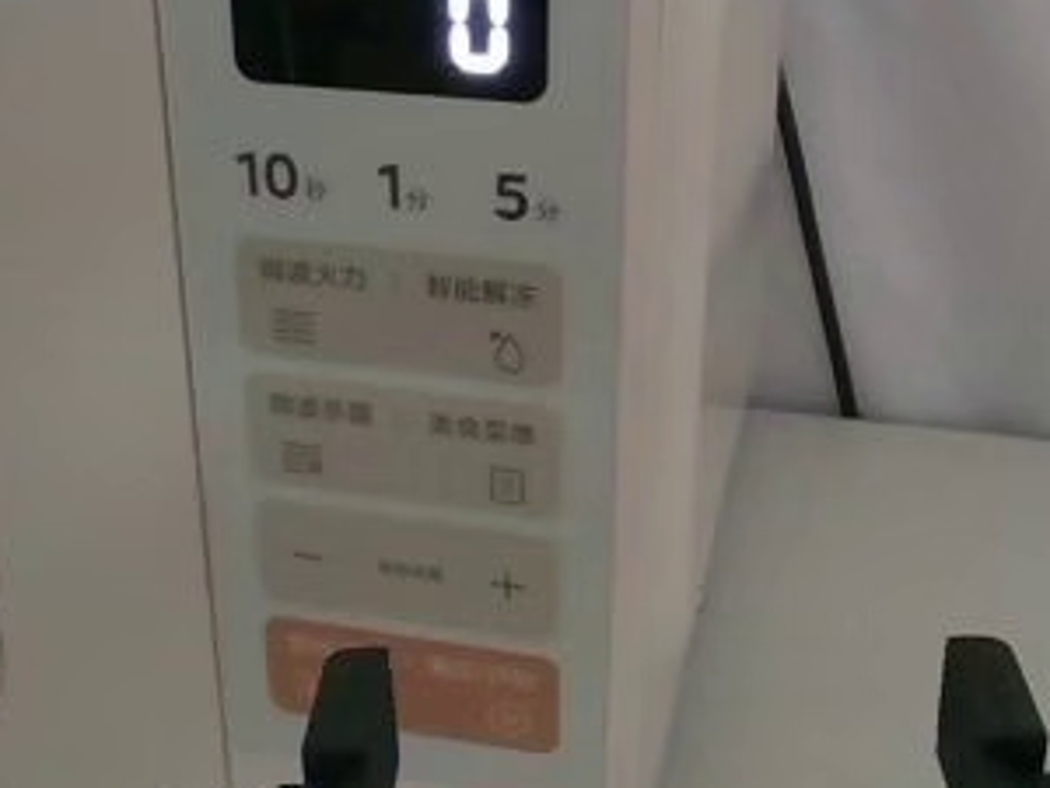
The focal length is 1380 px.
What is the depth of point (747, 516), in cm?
48.1
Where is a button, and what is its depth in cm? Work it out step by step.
Position in the image: (358, 562)
Opposite edges: (264, 546), (554, 592)
Span in pixels = √((554 − 264)² + (592 − 546)²) = 294 px
Real span ≈ 5.5 cm
Distance from the camera = focal length × real span / span in pixels = 1380 × 5.5 / 294 = 25.8 cm
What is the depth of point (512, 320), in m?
0.231
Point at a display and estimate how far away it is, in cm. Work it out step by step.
Position in the image: (327, 12)
Opposite edges: (232, 6), (546, 29)
Span in pixels = √((546 − 232)² + (29 − 6)²) = 315 px
Real span ≈ 5.1 cm
Distance from the camera = focal length × real span / span in pixels = 1380 × 5.1 / 315 = 22.3 cm
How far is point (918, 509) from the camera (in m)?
0.486
